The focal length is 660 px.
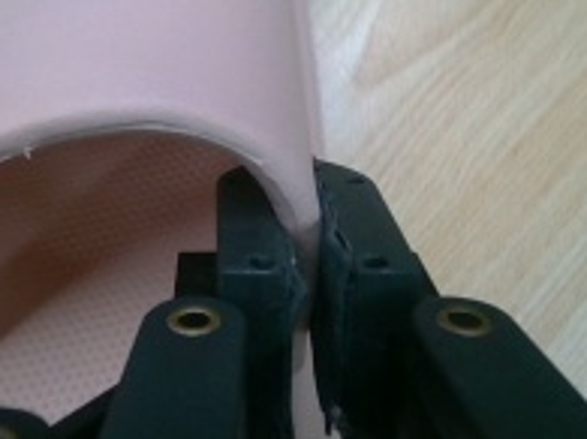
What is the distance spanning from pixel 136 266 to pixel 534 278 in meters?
0.096

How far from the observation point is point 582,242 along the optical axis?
0.172 m

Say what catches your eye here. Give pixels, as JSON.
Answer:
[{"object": "slipper", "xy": [82, 31]}]

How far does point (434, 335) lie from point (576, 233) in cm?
11.6

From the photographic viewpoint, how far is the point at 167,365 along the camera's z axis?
65mm

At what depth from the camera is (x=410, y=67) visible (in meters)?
0.178

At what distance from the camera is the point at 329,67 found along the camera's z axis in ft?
0.573

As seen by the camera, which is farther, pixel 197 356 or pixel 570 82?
pixel 570 82

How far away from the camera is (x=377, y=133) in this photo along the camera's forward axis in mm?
172

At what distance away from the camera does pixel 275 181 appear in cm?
9.0

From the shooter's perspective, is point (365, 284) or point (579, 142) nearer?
point (365, 284)

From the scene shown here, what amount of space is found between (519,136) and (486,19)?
0.036 metres

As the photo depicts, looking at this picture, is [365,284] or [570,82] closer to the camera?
[365,284]

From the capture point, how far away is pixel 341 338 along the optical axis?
0.081 meters

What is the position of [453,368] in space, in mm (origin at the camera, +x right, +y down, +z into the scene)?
(15, 14, 67)

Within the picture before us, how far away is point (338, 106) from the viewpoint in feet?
0.564

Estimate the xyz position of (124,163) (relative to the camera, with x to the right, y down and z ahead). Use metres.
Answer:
(-0.039, -0.013, 0.149)

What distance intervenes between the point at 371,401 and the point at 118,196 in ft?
0.283
